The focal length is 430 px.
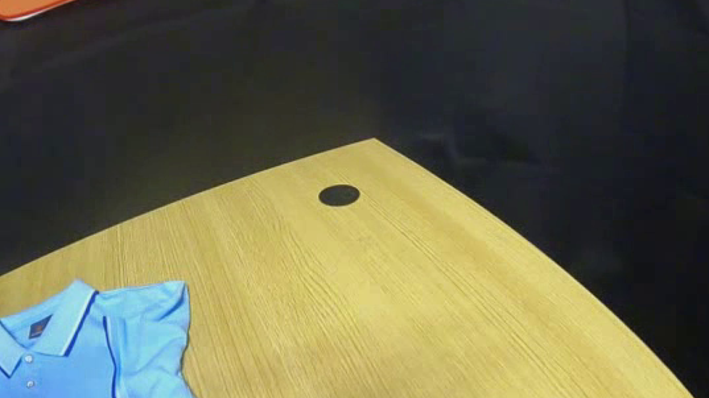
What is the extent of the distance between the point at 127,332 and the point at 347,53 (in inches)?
18.70

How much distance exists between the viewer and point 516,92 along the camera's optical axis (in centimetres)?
70.1

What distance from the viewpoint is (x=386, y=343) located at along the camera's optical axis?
33.7 cm

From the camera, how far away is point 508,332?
33.6 centimetres

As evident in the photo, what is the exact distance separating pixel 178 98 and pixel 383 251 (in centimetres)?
32.0

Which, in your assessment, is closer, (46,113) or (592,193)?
(46,113)

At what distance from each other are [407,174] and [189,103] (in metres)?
0.305

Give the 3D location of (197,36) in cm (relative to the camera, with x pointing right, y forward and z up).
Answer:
(-16.3, 43.9, 22.7)

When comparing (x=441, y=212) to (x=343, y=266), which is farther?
(x=441, y=212)

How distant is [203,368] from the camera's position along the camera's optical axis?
0.321 meters

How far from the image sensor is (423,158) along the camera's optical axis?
74.2 centimetres

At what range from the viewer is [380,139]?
68.6cm

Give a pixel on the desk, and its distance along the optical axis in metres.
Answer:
(465, 347), 0.327 metres

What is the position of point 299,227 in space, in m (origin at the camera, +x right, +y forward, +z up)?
(-0.066, 0.500, -0.038)

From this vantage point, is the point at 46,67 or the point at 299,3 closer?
the point at 46,67

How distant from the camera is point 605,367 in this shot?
291 mm

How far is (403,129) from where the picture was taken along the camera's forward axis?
2.259 ft

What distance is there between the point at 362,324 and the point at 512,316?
0.459 ft
